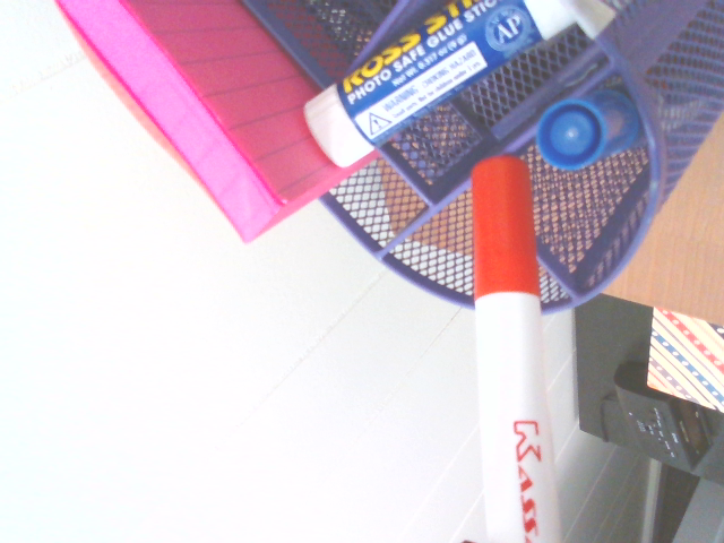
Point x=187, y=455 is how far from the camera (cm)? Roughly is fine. approx. 36 cm
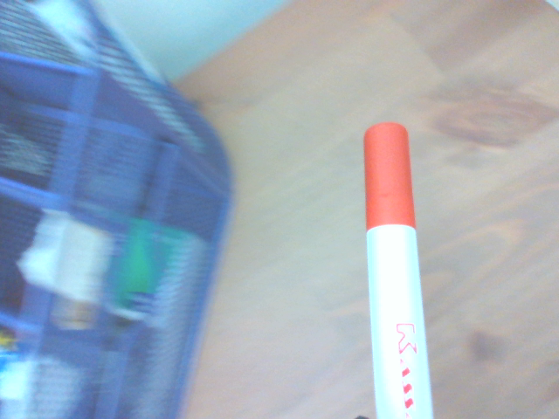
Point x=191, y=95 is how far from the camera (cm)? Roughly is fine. approx. 27 cm
